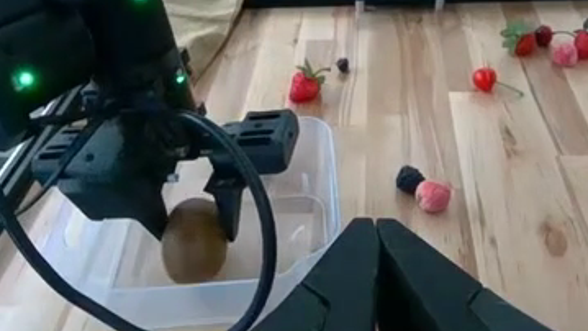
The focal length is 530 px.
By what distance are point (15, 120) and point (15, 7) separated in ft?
0.170

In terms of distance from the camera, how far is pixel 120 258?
443 mm

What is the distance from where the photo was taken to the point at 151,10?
29.9 centimetres

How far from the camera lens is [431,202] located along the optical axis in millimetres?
434

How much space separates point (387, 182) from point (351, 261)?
397 millimetres

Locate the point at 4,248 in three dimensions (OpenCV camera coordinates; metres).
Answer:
(-0.242, 0.069, 0.464)

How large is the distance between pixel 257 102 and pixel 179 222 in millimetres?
238

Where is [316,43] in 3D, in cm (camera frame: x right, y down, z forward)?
(3.0, -15.2, 65.8)

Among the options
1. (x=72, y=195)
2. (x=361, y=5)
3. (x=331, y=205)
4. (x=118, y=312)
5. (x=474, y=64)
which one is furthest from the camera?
(x=361, y=5)

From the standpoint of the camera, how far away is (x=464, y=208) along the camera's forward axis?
0.442m

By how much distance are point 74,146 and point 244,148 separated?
3.91 inches

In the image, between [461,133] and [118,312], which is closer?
[118,312]

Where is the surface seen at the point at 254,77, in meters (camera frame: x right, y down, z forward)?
(-0.044, -0.101, 0.615)

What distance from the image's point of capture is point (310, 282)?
0.246 ft

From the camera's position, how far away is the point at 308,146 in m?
0.514

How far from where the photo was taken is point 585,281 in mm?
380

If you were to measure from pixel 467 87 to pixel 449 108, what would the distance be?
45mm

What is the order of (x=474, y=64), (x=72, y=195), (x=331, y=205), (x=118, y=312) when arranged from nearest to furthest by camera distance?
(x=72, y=195) < (x=118, y=312) < (x=331, y=205) < (x=474, y=64)

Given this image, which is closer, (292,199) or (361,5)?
(292,199)

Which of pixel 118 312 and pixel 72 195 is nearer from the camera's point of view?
pixel 72 195

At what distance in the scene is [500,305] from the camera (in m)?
0.068

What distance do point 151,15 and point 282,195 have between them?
0.218 metres

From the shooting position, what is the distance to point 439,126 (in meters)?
0.522
